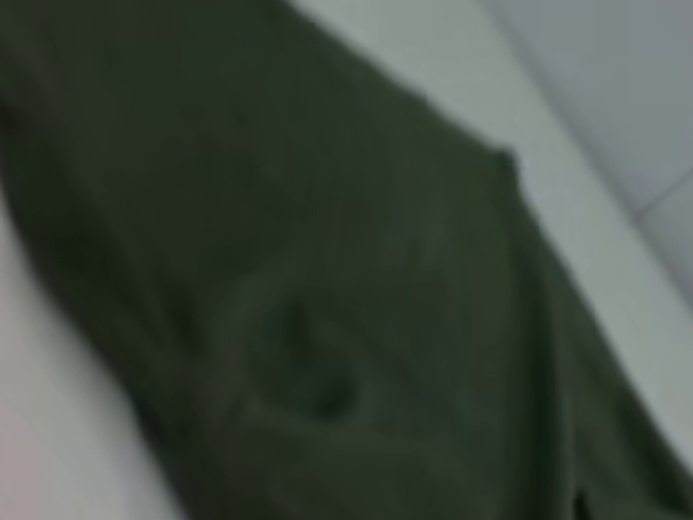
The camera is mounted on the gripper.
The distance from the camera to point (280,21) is 66.4cm.
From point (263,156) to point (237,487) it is 23.7cm.
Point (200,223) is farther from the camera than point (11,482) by 15.8cm.
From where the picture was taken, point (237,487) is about 30.6cm away.
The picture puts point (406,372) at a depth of 46.4cm.
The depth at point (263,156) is 51.3cm.
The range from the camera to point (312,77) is 64.1cm.
